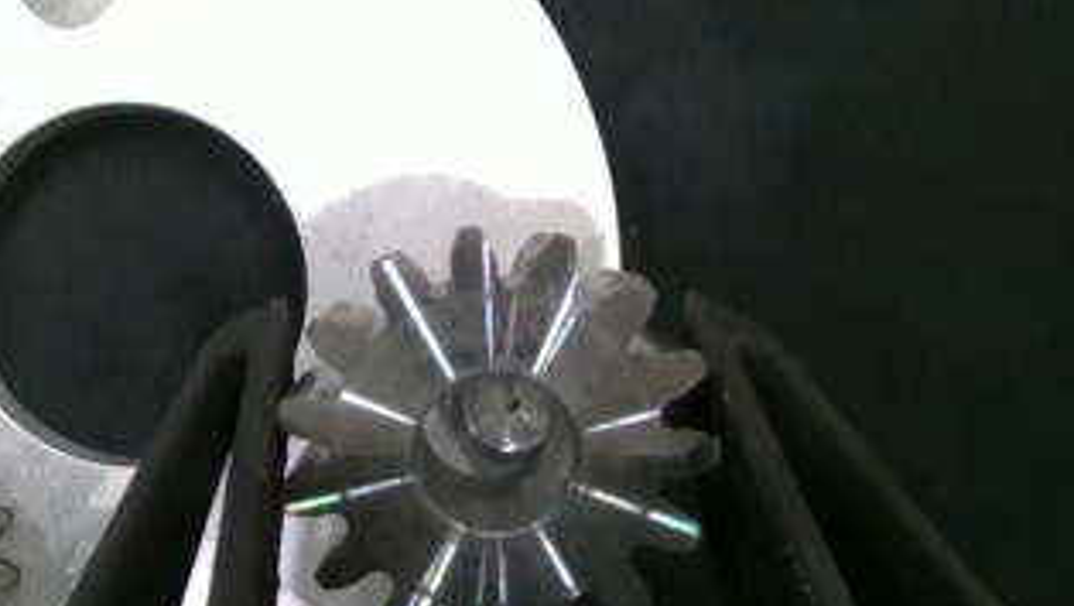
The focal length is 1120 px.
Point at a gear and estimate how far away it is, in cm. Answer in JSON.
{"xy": [497, 453], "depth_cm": 10.3}
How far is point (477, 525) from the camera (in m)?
0.103
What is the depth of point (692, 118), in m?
0.157
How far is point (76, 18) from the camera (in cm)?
15.4
